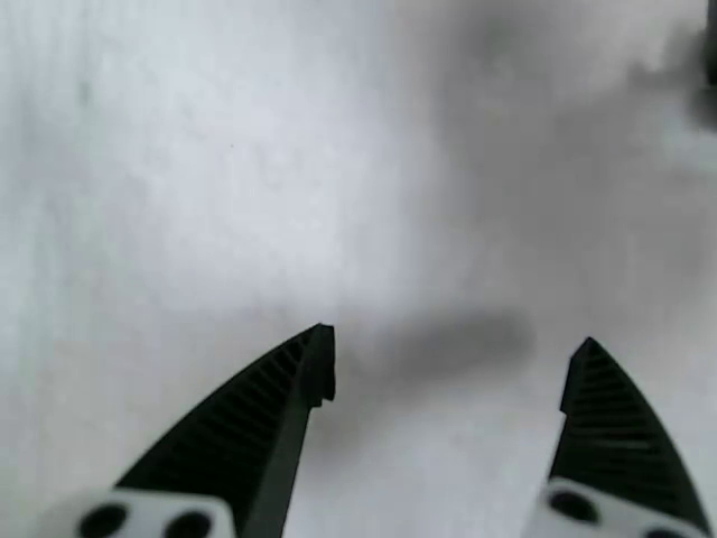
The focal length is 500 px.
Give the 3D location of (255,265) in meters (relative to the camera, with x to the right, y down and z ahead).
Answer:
(-0.028, -0.001, 0.139)

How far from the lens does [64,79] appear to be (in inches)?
5.81

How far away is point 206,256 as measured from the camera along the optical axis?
141 millimetres

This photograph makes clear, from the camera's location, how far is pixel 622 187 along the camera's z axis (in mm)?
134

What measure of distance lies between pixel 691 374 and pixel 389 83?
11.0cm

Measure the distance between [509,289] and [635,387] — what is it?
39 millimetres

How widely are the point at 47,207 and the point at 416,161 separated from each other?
0.10m

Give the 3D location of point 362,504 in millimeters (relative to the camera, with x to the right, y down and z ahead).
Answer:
(1, 61, 132)

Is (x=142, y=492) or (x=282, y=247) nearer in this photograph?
(x=142, y=492)

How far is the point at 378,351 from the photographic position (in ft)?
0.44

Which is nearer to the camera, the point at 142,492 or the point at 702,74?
the point at 142,492

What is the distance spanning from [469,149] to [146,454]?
0.10 meters

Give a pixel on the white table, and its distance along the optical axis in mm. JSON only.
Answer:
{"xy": [225, 168], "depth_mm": 142}

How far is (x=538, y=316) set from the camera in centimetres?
13.3

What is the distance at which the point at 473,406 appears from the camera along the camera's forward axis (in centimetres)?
13.2

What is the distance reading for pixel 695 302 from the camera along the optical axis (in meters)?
0.13

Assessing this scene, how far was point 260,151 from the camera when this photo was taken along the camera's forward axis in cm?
14.2
